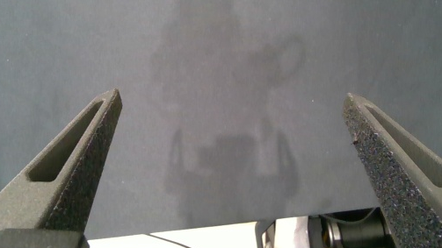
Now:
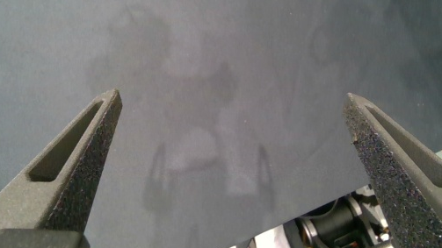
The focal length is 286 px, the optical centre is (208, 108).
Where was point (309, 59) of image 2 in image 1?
[402, 51]
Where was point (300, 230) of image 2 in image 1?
[323, 229]
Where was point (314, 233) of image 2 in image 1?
[337, 237]
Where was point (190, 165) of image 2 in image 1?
[246, 130]
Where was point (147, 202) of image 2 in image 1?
[195, 155]
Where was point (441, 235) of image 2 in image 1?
on the gripper
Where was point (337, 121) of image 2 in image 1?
[415, 126]
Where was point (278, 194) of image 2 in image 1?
[329, 183]
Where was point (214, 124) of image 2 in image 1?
[280, 96]
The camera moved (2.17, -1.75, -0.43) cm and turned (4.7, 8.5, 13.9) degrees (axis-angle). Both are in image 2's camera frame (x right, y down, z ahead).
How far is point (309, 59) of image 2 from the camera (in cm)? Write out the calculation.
In image 1: (402, 51)
Lens distortion: small
Corrected for the turn = (402, 51) rotated by (-4.7, -8.5, -13.9) degrees = (329, 43)
Parallax in x = 329 - 309 = 20 px
Pixels from centre = 329 - 208 = 121 px
Depth = (focal length × move right - pixels from centre × move ahead) / parallax = (286 × 2.17 - 121 × (-0.43)) / 20 = (620.62 - (-52.03)) / 20 = 672.65 / 20 = 33.6 cm
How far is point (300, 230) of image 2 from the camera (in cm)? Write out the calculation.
In image 1: (323, 229)
Lens distortion: small
Corrected for the turn = (323, 229) rotated by (-4.7, -8.5, -13.9) degrees = (307, 224)
Parallax in x = 307 - 300 = 7 px, too small to triangulate
Depth by eye ≈ 83.8 cm
